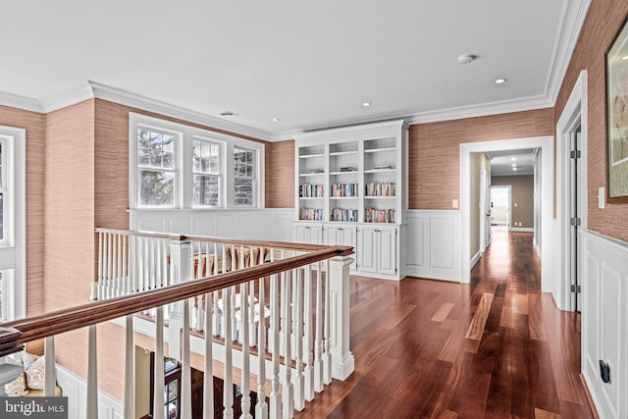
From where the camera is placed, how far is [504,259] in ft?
23.2

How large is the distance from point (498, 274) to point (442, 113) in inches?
109

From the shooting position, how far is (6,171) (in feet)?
14.8

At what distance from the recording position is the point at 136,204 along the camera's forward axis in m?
4.68

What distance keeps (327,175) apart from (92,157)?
3.44 m

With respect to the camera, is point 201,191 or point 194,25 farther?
point 201,191

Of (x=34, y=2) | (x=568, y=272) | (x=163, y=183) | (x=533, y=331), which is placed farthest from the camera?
(x=163, y=183)

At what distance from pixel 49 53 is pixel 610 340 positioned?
15.6 ft

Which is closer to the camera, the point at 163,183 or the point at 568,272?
the point at 568,272

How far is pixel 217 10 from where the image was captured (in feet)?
8.44

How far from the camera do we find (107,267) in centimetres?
416

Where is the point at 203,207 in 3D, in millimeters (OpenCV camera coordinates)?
(-1806, -32, 5688)

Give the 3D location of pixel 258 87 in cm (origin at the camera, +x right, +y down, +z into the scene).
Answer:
(-68, -149, 426)

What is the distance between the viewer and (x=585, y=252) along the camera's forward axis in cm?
230

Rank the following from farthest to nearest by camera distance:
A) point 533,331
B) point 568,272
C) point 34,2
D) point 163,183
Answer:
point 163,183, point 568,272, point 533,331, point 34,2

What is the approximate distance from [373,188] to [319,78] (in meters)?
2.30

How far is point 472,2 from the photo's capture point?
2471mm

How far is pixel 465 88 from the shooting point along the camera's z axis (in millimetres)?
4219

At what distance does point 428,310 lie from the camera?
3.81 meters

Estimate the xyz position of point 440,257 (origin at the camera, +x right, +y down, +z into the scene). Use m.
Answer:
(1.93, 0.74, 5.32)

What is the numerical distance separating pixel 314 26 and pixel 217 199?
3.86 m

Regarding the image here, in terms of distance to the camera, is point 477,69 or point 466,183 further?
point 466,183

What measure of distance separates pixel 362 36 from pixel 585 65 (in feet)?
5.37
